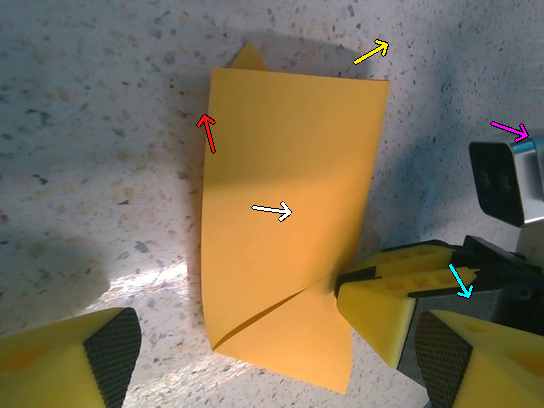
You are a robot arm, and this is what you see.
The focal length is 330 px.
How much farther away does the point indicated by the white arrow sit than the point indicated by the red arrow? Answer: Roughly 3.2cm
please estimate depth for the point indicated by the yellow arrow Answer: Roughly 15.7cm
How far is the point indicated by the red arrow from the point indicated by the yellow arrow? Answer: Roughly 10.3cm
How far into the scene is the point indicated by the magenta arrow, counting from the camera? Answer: Roughly 14.9cm
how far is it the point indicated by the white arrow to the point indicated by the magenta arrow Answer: Roughly 11.4cm
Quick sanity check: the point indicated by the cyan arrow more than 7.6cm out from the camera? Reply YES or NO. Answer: YES
